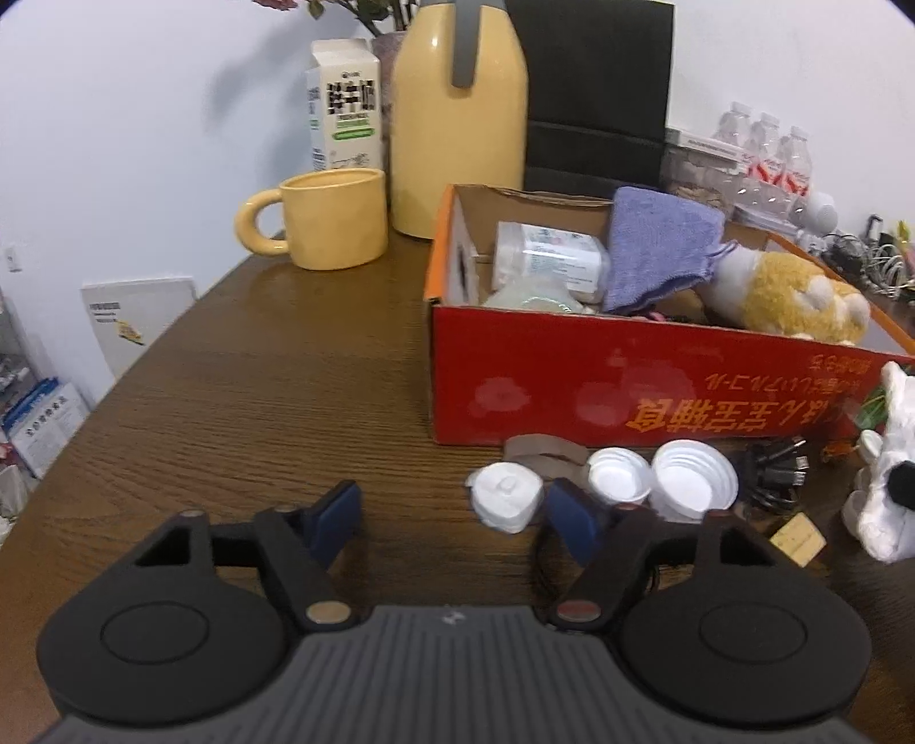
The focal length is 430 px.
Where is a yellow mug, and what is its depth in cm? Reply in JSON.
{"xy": [332, 224], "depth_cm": 33.0}
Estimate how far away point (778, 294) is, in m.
0.178
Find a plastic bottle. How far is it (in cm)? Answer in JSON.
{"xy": [549, 258], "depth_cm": 28.4}
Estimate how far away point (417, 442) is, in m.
0.195
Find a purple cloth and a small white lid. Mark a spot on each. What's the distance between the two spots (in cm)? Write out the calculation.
Purple cloth: at (658, 246), depth ≈ 27.1 cm
Small white lid: at (506, 504), depth ≈ 15.7 cm
Gap in the image plane ≈ 19.1 cm
Depth gap = 27.1 - 15.7 = 11.4 cm
Straight-line distance = √(gap in the image plane² + depth gap²) = √(19.1² + 11.4²) = 22.2 cm
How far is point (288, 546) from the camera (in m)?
0.080
